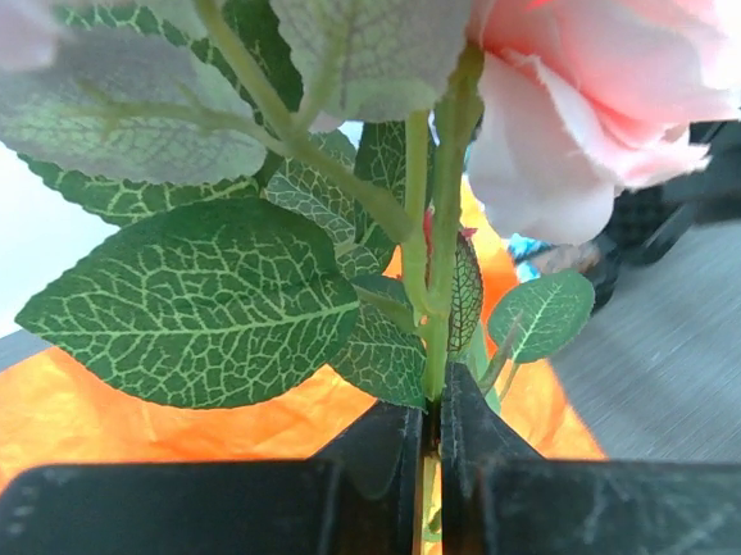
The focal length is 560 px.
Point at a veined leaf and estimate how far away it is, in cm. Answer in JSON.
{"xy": [203, 309], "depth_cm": 8.7}
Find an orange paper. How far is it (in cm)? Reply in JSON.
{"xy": [41, 415], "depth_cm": 41.3}
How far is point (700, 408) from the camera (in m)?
0.489
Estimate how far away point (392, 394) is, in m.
0.111
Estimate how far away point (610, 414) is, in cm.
48.8
